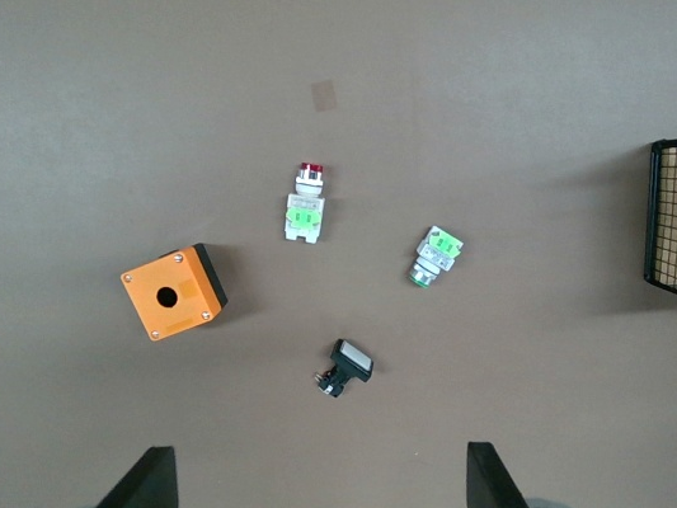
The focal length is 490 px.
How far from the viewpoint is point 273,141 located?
1.748 ft

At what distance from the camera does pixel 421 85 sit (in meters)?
0.52

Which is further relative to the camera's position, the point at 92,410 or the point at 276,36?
the point at 92,410

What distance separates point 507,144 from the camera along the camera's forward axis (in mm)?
524

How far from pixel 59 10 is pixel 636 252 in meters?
0.67

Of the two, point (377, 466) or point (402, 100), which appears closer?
point (402, 100)

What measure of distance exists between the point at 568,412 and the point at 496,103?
0.37m

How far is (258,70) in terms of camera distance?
20.48 inches

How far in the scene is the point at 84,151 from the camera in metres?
0.54

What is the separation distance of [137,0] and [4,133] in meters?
0.20

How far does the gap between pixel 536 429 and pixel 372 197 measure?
1.136 ft

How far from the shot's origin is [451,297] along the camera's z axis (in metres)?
0.56

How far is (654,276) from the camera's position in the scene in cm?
53.4

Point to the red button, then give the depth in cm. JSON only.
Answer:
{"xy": [305, 207], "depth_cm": 51.8}

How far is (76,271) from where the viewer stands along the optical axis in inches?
22.28

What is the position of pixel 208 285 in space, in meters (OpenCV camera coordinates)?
(-0.137, 0.033, 0.525)

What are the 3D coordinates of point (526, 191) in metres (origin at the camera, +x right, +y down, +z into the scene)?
(0.206, -0.069, 0.533)

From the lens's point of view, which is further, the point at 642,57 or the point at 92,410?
the point at 92,410
